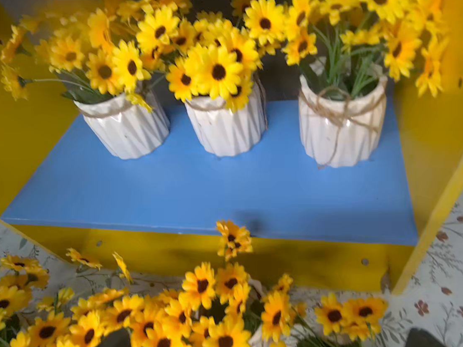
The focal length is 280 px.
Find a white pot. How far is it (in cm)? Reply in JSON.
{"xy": [227, 132], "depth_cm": 33.2}
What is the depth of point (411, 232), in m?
0.27
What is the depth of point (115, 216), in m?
0.33
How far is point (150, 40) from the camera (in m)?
0.23
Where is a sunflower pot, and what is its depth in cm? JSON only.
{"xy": [132, 131], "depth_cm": 35.9}
